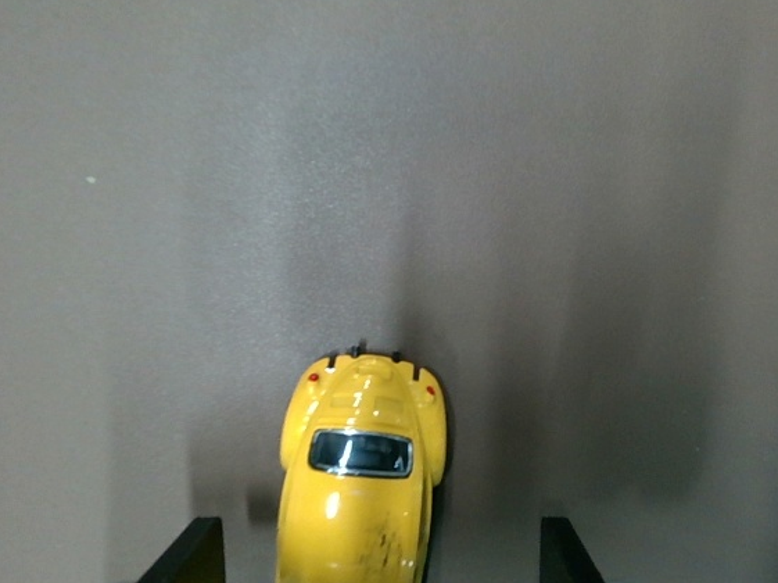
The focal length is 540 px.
How far should the hand move laterally to line up with the yellow beetle car @ 355,518?
Answer:
The lateral move that lines the hand up with the yellow beetle car @ 355,518 is 0.5 cm left.
